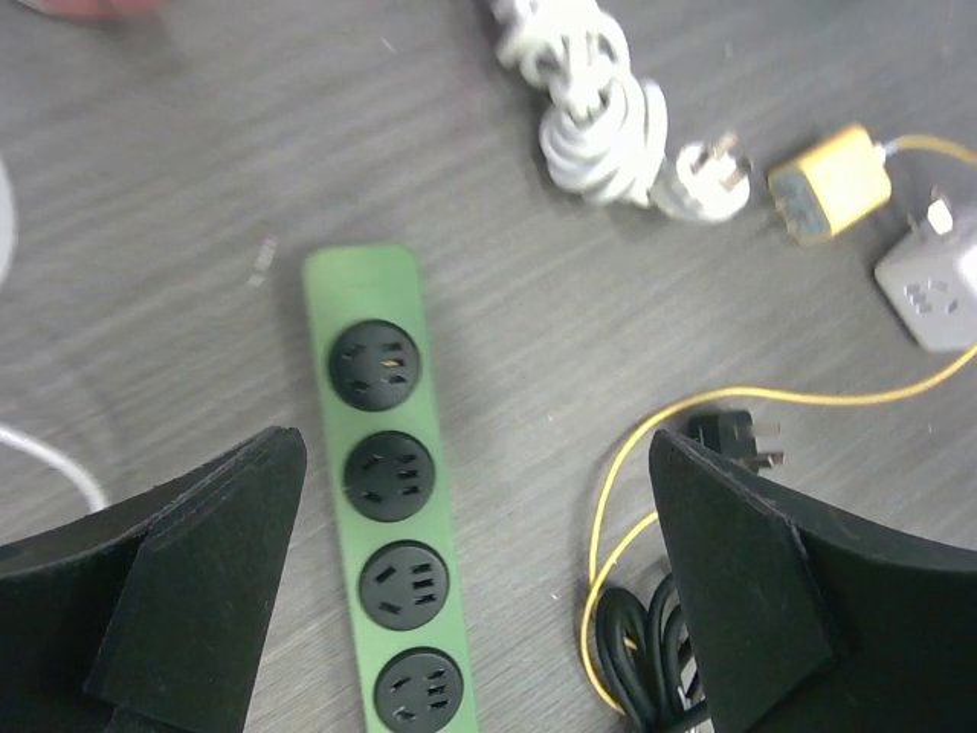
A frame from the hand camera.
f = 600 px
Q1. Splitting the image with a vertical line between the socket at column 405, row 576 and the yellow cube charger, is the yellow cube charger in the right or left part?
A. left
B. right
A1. B

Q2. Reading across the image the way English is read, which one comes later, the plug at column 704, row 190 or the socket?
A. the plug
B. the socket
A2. A

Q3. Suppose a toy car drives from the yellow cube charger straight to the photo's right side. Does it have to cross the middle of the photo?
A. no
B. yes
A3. A

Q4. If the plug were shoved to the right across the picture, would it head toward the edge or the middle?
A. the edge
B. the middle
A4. A

